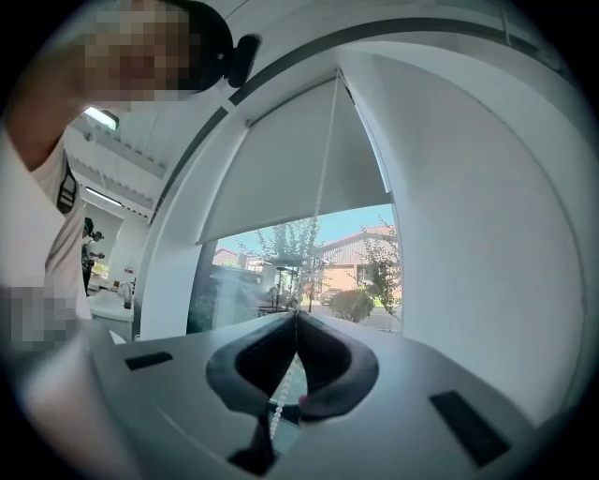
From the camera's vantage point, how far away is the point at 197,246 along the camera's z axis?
594 mm

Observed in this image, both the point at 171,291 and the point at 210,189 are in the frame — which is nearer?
the point at 171,291

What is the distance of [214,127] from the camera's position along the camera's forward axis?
3.320 feet

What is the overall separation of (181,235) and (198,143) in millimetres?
1295

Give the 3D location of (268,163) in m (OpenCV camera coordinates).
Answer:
(-0.117, -0.297, 0.494)

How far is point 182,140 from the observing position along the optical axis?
3.464 ft

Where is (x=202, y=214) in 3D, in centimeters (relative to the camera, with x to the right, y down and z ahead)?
(-48.5, -13.7, 62.6)

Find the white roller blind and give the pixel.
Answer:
(291, 179)

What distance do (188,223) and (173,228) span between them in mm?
75

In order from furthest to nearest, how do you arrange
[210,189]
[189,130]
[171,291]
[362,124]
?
[189,130] → [210,189] → [171,291] → [362,124]

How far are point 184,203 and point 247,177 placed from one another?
1.107 feet

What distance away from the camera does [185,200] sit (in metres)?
0.554

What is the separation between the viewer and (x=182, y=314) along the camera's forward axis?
1.624ft

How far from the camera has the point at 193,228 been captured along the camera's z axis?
0.584 meters

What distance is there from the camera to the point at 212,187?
0.677m

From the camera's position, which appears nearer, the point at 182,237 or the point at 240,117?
the point at 182,237

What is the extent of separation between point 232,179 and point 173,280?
537mm

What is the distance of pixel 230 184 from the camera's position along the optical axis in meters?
0.603
